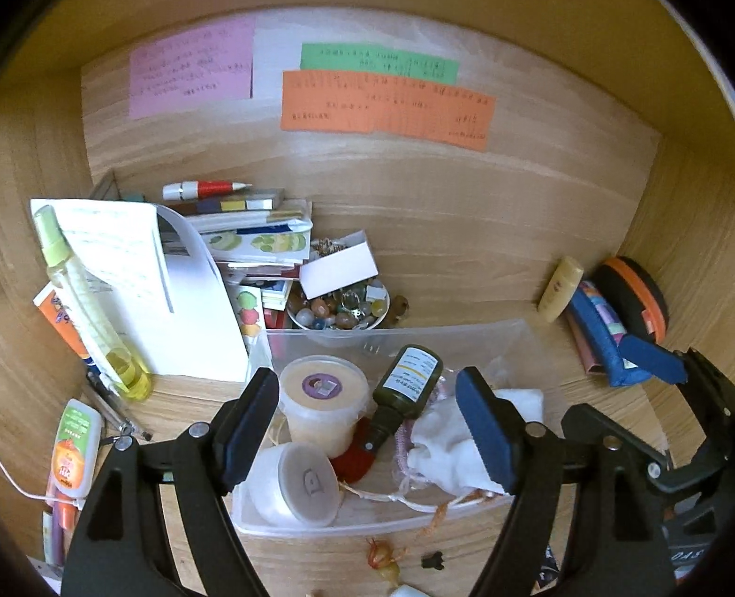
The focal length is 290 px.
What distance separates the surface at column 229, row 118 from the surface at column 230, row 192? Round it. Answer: 8 cm
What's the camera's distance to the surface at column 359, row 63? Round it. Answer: 20 cm
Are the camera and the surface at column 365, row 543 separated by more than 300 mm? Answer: No
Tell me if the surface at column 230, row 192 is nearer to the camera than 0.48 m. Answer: Yes
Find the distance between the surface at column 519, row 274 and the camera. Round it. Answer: 38 cm
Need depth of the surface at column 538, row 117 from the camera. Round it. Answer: 23 cm
